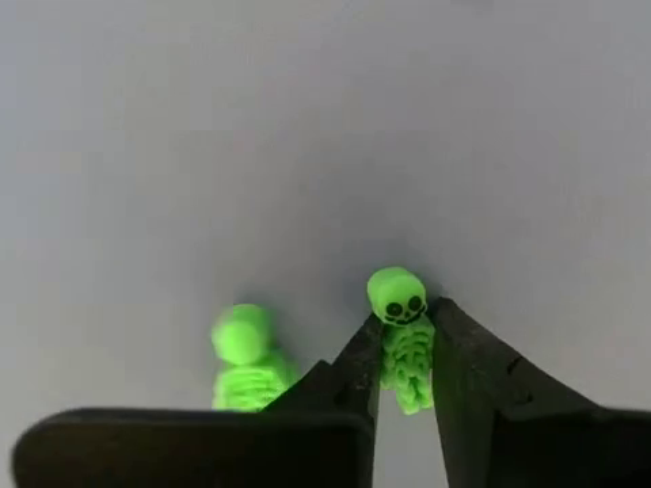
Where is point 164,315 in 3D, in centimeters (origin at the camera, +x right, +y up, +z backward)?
(-4.1, -1.8, -11.4)

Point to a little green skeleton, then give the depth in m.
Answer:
(402, 332), 0.101 m

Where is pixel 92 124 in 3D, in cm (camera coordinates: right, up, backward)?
(-5.2, 2.7, -10.0)

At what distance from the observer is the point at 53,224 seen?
0.107 metres

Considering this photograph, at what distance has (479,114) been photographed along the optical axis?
0.323ft

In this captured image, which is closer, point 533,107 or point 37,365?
point 533,107

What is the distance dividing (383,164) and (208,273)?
0.050 meters

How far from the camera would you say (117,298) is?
0.113 metres

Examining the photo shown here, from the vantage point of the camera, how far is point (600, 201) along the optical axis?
4.09 inches

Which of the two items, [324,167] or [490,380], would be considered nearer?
[490,380]

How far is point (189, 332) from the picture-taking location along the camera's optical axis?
115mm

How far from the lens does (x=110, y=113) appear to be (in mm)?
100

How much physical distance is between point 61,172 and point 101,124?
15mm

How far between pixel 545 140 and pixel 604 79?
0.018m

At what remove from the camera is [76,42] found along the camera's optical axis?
0.313ft

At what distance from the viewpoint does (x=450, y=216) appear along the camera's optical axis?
105 mm

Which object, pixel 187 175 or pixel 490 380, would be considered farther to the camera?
pixel 187 175
